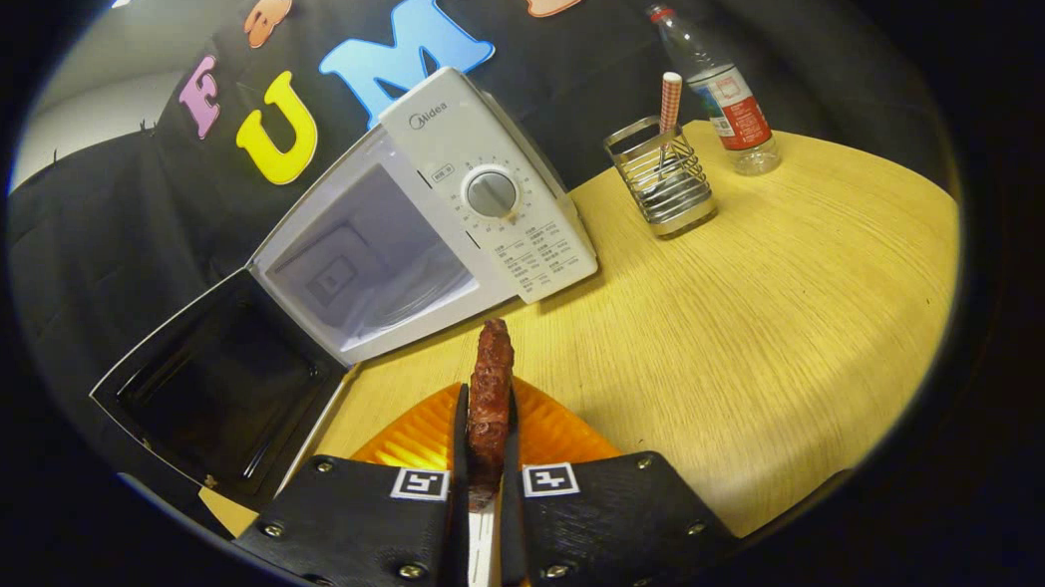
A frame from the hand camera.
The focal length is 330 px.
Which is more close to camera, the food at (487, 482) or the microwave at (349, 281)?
The food is the nearer one.
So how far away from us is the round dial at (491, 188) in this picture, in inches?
Close to 9.7 in.
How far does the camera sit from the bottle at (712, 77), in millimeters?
201 mm or so.
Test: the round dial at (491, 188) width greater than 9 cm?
no
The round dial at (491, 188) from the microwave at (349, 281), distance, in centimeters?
That's roughly 38.2 cm.
